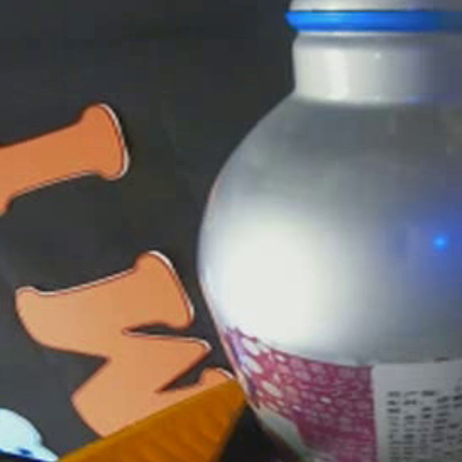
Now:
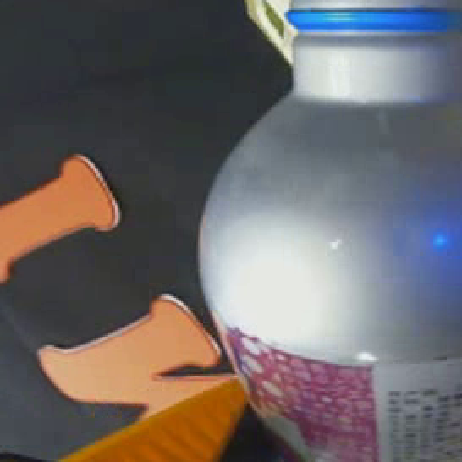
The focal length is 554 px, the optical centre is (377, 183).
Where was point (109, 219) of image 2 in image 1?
[116, 168]
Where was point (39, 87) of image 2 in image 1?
[75, 30]
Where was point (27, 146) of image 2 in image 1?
[55, 87]
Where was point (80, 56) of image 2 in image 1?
[120, 6]
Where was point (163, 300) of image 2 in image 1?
[150, 255]
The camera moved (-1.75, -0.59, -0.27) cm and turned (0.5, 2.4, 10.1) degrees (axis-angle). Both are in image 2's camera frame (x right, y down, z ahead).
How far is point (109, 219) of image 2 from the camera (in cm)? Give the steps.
Same point in image 1: (116, 168)
Lens distortion: too large to triangulate
Depth by eye ≈ 59.9 cm
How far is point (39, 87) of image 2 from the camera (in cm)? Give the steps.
Same point in image 1: (75, 30)
Lens distortion: too large to triangulate
Depth by eye ≈ 57.6 cm
